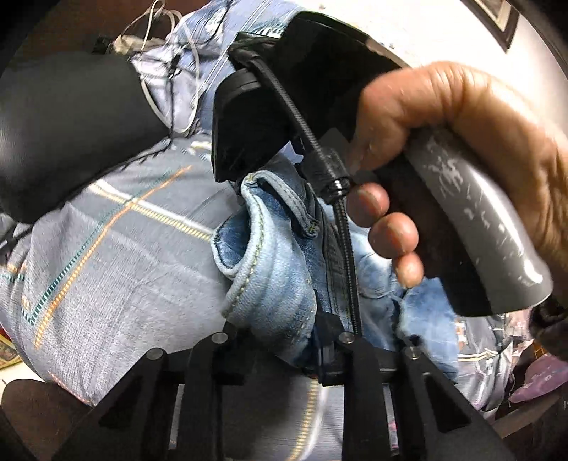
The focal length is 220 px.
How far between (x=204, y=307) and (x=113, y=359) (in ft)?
0.280

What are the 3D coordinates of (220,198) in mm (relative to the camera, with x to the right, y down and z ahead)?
(-78, -50, 261)

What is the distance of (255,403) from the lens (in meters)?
0.127

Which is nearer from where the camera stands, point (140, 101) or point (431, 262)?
point (431, 262)

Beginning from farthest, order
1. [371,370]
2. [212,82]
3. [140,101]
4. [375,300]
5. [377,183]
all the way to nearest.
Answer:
1. [212,82]
2. [140,101]
3. [375,300]
4. [377,183]
5. [371,370]

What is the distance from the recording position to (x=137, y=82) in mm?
232

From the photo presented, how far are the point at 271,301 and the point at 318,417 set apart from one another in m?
0.131

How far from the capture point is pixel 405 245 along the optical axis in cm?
7.6

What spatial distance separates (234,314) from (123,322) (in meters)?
0.099

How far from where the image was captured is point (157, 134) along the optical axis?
0.293m

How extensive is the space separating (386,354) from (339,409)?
0.125 m

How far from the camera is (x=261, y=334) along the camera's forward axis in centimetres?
9.9

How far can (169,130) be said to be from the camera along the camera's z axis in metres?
0.321

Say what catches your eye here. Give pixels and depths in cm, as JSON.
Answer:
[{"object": "grey bedsheet", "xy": [106, 248], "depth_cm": 14.3}]

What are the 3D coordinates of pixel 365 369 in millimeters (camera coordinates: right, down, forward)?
(28, 45, 62)

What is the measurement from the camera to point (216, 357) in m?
0.072

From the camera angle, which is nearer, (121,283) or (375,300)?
(121,283)

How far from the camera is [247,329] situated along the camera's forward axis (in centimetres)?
9.6
